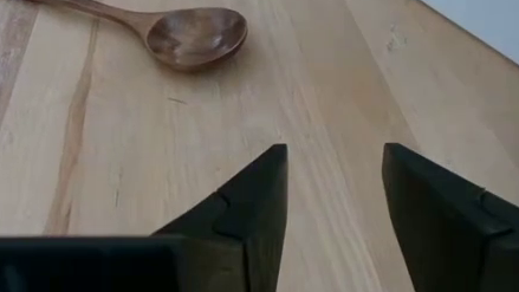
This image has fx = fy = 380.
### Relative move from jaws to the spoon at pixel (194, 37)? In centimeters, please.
7.8 centimetres left / 0.3 centimetres up / 15.0 centimetres forward

